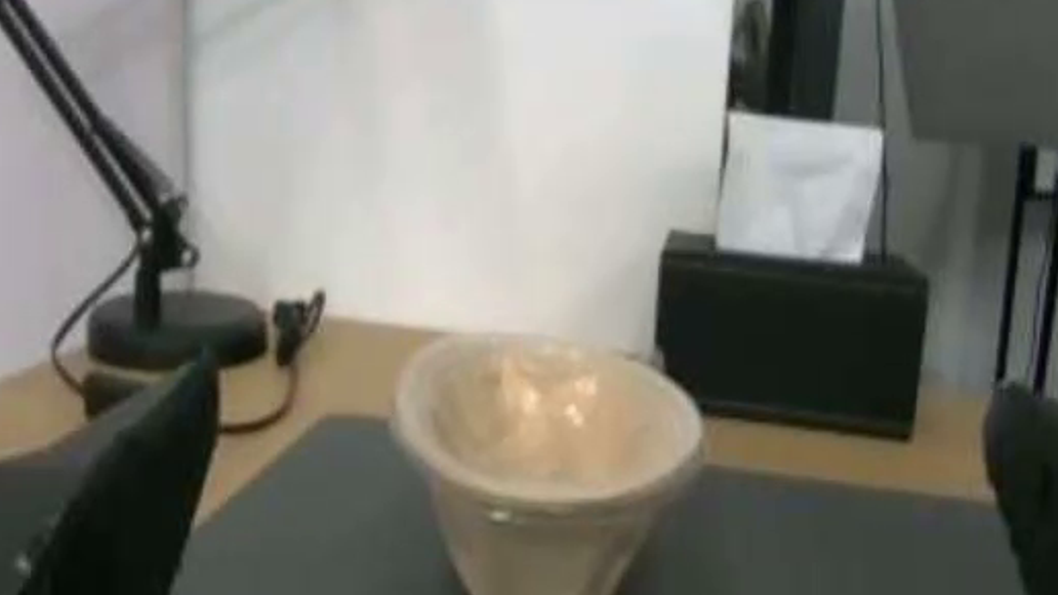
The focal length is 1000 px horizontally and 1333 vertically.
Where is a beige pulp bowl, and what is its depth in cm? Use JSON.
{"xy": [554, 448], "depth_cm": 56.1}
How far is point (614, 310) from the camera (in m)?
0.936
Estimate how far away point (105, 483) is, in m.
0.107
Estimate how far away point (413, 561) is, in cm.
52.6
